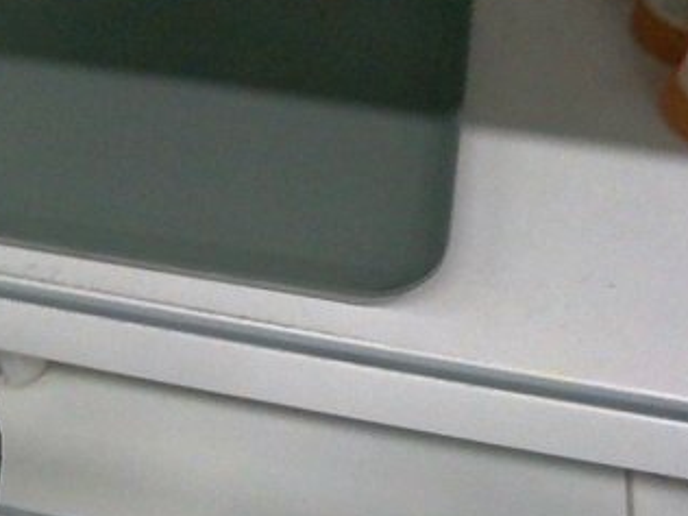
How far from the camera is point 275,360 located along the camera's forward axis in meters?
0.340

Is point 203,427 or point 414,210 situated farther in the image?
point 203,427

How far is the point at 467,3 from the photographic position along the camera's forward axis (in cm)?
46.7

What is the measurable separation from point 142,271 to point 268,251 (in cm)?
5.3

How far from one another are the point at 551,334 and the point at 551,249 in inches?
1.75

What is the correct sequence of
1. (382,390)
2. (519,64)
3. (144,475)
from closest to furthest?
(382,390), (519,64), (144,475)

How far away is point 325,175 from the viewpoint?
39.2 cm

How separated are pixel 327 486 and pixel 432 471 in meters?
0.072

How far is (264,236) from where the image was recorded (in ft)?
1.204

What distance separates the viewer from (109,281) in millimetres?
351

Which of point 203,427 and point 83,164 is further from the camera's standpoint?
point 203,427

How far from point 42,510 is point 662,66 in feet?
1.534

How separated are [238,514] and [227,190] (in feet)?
0.915

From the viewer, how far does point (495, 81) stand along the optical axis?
0.445 metres

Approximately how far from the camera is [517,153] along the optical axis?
412 mm

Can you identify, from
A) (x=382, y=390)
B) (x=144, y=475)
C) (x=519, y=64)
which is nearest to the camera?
(x=382, y=390)

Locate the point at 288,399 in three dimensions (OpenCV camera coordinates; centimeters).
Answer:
(-2.2, 5.6, 35.1)

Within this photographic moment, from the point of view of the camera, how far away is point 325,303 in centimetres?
35.1

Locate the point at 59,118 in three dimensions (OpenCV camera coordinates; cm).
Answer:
(-13.7, -6.7, 40.9)

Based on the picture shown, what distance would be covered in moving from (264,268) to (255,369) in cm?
4.1

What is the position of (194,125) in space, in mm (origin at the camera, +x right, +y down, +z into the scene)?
(-71, -64, 409)

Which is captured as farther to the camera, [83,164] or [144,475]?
[144,475]

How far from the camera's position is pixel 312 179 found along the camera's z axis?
1.279 ft
